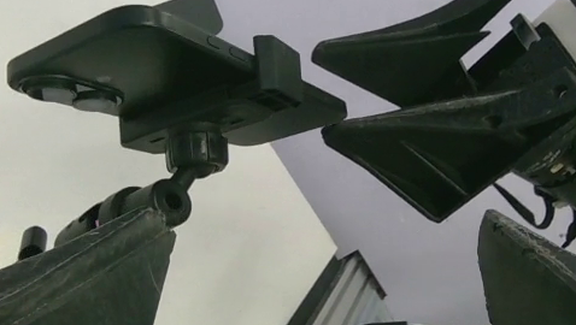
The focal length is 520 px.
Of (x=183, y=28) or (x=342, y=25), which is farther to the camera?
(x=342, y=25)

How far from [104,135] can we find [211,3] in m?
0.19

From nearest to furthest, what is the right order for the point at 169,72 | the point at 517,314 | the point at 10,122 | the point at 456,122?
the point at 517,314 < the point at 169,72 < the point at 456,122 < the point at 10,122

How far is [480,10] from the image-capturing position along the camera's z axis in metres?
0.29

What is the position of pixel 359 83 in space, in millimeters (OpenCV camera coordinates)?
(45, -49, 320)

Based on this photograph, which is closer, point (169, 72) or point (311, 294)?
point (169, 72)

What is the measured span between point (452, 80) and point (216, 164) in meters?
0.17

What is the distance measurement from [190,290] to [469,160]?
15.05 inches

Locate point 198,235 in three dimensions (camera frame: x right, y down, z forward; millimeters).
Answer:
(-100, 83, 606)

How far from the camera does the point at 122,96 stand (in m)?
0.21

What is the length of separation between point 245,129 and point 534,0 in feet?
1.98

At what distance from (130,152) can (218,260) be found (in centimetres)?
15.6

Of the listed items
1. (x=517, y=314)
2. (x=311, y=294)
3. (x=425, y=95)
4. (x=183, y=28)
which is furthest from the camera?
(x=311, y=294)

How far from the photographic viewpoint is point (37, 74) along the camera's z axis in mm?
186

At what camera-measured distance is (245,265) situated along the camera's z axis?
2.109ft

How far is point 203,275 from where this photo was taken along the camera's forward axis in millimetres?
579

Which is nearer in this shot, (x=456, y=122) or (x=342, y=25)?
(x=456, y=122)

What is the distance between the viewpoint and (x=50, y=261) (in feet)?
0.34

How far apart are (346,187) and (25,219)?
501 millimetres

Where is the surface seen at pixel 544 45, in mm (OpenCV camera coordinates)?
(136, -62, 264)

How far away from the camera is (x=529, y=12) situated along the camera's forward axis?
0.69m

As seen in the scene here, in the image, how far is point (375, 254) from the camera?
862 millimetres

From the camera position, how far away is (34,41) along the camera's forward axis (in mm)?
557
